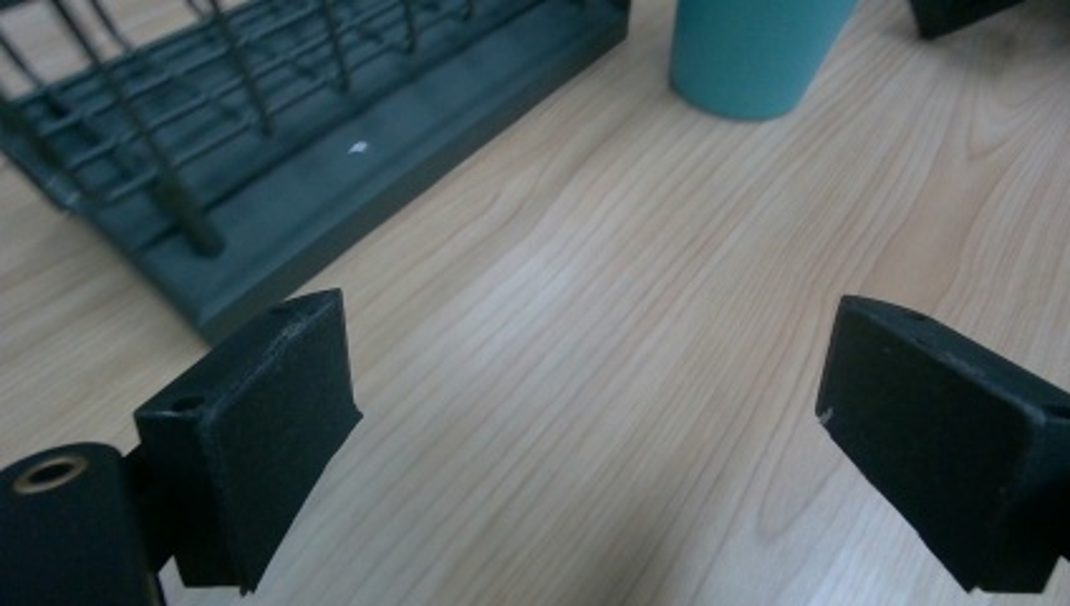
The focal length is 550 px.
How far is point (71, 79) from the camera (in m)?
0.166
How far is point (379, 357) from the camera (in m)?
0.161
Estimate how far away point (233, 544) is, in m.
0.065
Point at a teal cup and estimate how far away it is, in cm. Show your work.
Pixel: (753, 51)
Opposite edges: (670, 60), (821, 60)
Size in pixels = 821 − 670 = 151 px
True size ≈ 5.8 cm
Distance from the camera = focal length × true size / size in pixels = 550 × 5.8 / 151 = 21.1 cm
